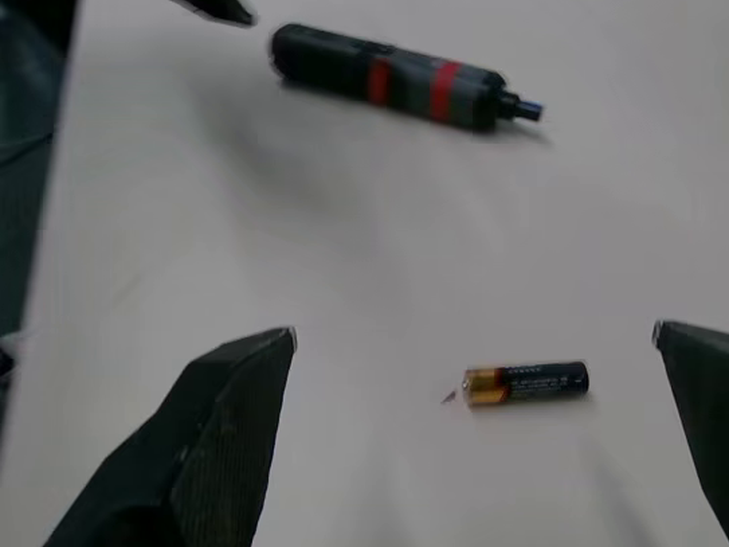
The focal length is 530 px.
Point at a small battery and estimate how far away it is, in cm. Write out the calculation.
Position in the image: (488, 387)
Endpoints: (464, 388), (588, 379)
Size in pixels = sqrt((588 - 464)**2 + (388 - 379)**2) = 124 px
Actual size ~ 4.9 cm
Distance = focal length * actual size / size in pixels = 530 * 4.9 / 124 = 20.9 cm
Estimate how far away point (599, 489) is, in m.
0.179
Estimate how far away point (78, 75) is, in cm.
34.3
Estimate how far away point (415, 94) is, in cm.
30.7
